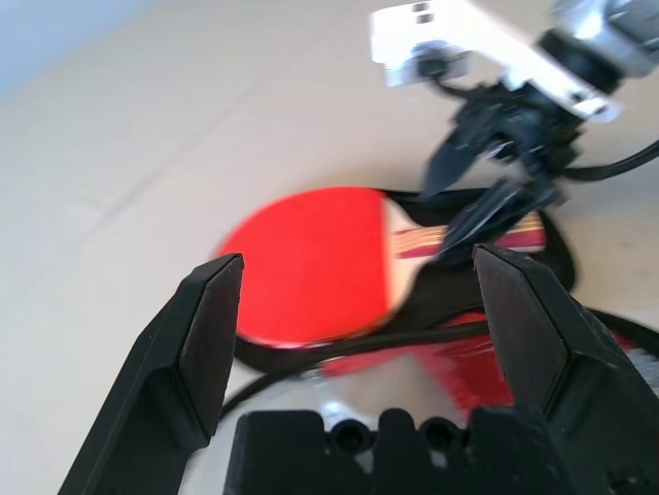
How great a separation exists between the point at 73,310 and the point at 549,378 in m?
0.386

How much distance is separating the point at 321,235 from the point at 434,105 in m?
0.201

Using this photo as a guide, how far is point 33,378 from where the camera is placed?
0.317 m

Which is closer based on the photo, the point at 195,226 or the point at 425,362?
the point at 425,362

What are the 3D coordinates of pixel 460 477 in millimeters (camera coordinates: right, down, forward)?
(18, 31, 54)

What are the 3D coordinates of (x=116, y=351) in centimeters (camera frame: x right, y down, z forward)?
(-16.7, 8.0, 31.6)

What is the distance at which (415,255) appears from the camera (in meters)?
0.305

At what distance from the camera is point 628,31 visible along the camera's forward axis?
8.03 inches

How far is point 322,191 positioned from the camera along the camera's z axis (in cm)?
37.5

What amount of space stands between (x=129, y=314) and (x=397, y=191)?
251 millimetres

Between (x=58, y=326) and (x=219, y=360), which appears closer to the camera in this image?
(x=219, y=360)

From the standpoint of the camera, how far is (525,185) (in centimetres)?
24.9

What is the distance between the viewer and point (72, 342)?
0.331 m

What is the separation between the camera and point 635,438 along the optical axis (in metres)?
0.063

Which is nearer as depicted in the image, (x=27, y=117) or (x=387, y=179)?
(x=387, y=179)

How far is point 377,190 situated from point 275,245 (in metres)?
0.102

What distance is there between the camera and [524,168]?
0.247 meters

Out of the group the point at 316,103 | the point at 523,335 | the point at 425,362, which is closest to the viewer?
the point at 523,335

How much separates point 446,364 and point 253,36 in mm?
620

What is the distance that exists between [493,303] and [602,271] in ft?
0.697

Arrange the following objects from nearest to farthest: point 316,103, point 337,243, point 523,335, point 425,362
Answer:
point 523,335 < point 425,362 < point 337,243 < point 316,103

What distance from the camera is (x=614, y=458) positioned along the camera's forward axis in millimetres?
66

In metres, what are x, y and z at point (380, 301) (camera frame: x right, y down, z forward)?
(0.036, 0.037, 0.289)
